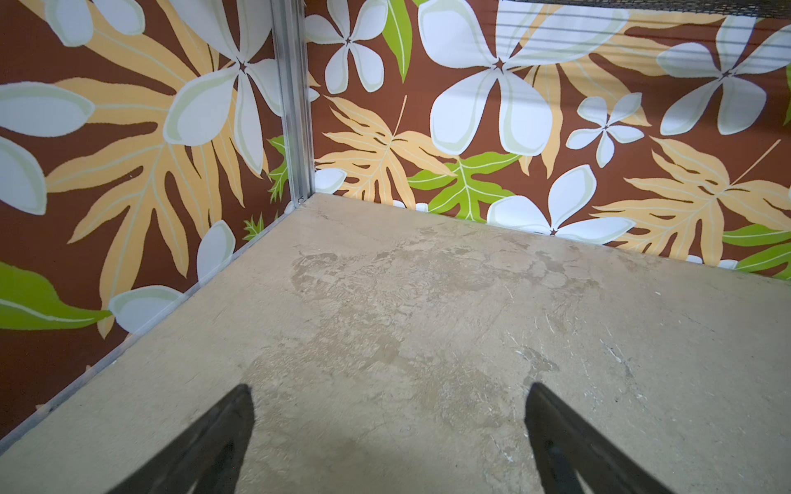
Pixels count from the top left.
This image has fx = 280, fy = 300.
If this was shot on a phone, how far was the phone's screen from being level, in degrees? About 57 deg.
